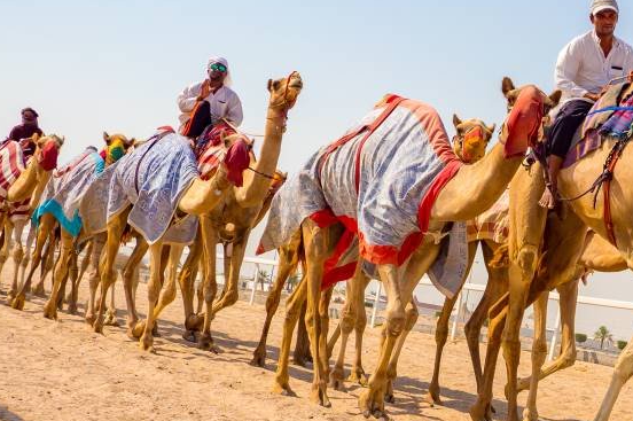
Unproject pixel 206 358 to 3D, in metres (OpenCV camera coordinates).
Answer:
(-1.25, 1.70, 11.13)

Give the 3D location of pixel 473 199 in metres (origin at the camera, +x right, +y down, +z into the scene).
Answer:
(1.23, -0.09, 7.46)

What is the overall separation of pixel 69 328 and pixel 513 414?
6380 millimetres

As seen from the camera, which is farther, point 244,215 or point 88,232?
point 88,232

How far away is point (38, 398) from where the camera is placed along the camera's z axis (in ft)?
23.4

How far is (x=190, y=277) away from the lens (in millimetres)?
13091

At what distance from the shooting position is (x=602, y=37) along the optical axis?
904 cm

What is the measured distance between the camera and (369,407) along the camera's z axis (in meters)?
8.18

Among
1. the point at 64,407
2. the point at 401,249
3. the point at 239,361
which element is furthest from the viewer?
the point at 239,361

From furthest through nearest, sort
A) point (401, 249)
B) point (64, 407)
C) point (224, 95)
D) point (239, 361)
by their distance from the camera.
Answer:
1. point (224, 95)
2. point (239, 361)
3. point (401, 249)
4. point (64, 407)

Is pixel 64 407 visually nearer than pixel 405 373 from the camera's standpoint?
Yes

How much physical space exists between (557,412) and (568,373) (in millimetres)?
3763

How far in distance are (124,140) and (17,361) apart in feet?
19.9

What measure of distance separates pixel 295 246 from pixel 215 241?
1.43 meters

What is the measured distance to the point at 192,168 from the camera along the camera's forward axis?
466 inches

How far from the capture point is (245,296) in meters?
26.5

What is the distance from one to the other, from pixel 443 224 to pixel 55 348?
429cm

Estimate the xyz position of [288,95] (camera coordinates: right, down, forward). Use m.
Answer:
(-0.28, -1.15, 9.64)

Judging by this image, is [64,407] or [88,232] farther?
[88,232]

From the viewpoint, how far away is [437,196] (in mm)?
7872

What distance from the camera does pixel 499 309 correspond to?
9522 mm

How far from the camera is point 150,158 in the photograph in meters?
12.3

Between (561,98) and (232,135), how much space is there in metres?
4.87
